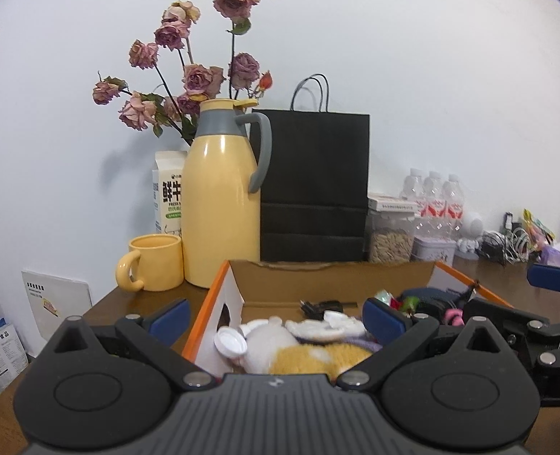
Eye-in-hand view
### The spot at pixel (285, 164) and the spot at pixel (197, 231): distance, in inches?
Straight line: 9.4 inches.

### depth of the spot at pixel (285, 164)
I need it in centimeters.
Looks like 55.2 centimeters.

